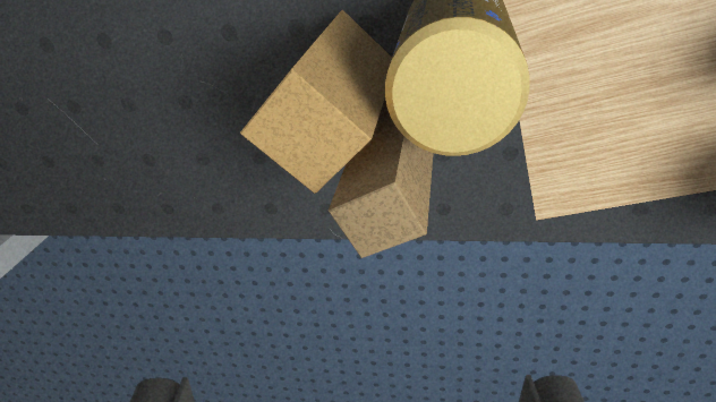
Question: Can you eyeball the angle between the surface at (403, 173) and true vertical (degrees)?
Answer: 0°.

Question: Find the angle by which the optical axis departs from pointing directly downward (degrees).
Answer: 34°.

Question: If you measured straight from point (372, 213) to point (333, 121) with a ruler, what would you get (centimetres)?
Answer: 4.8 cm.

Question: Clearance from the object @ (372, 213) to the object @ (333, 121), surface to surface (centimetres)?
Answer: 0.6 cm.

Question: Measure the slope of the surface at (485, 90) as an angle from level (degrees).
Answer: 0°.

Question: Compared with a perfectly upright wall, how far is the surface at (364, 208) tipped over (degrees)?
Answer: 90°.

